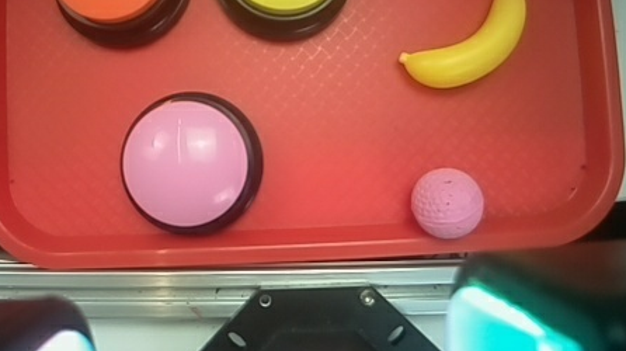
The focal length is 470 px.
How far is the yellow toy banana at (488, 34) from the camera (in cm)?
28.9
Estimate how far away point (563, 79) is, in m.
0.295
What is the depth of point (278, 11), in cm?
26.5
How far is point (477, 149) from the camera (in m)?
0.292
